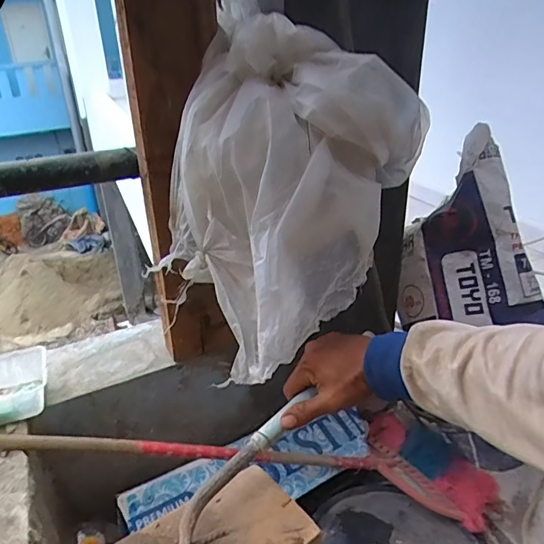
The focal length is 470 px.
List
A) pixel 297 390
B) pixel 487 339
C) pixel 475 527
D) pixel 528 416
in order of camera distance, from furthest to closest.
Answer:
1. pixel 475 527
2. pixel 297 390
3. pixel 487 339
4. pixel 528 416

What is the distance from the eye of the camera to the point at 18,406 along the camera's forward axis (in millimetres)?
648

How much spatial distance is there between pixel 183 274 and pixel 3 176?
26.6cm

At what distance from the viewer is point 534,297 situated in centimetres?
78.0

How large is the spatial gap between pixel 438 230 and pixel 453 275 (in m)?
0.09

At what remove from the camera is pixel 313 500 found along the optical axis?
2.685 feet

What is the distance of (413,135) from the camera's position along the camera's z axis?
58.9 cm

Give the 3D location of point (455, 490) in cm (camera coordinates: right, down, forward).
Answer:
(33.5, 39.7, 85.5)

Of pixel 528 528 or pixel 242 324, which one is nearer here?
pixel 242 324

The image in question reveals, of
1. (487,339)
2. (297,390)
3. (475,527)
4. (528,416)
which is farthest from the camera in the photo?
(475,527)

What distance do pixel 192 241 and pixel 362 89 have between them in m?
0.27

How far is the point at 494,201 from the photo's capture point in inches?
30.05

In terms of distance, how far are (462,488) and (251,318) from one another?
1.913 feet

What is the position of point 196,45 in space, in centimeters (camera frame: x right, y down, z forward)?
(-9.4, -28.3, 57.8)

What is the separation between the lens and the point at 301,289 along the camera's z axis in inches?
20.77

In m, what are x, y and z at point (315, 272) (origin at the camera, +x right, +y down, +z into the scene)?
(0.050, 0.000, 0.529)

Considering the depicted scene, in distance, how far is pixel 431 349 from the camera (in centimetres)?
45.4

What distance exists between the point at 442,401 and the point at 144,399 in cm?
50.3

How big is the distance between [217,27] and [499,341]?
1.592 ft

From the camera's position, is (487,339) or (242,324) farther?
(242,324)

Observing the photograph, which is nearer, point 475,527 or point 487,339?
point 487,339

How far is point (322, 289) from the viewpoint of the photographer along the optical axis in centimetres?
54.4

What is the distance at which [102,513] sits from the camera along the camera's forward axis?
78.7 centimetres
